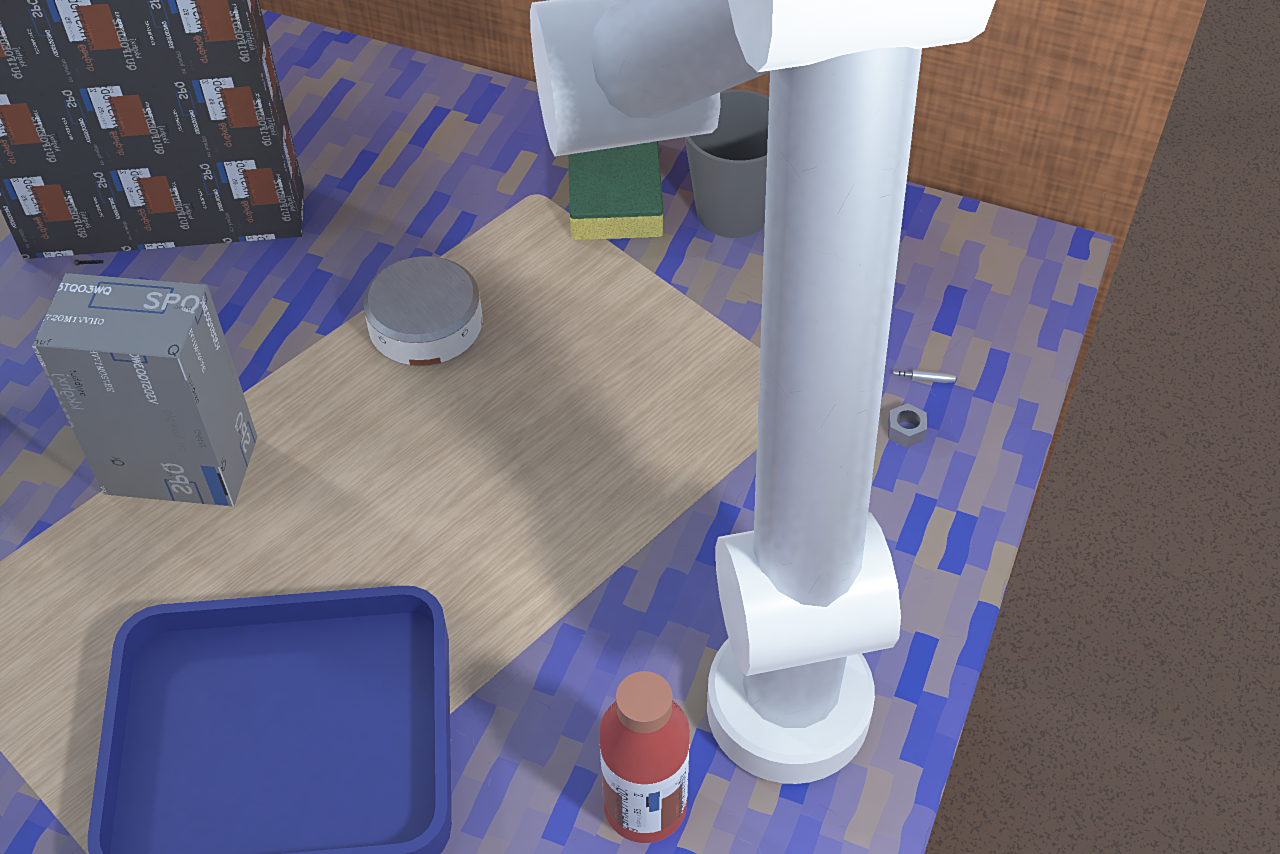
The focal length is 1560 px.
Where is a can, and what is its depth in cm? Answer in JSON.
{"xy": [423, 311], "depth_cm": 113.4}
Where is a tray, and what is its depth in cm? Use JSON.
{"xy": [278, 727], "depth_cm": 96.7}
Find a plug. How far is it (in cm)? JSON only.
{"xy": [927, 376], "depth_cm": 113.1}
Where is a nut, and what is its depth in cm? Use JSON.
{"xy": [910, 417], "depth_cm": 110.9}
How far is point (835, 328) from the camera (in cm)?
68.2
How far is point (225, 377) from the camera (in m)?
1.031
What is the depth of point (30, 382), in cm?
114.1
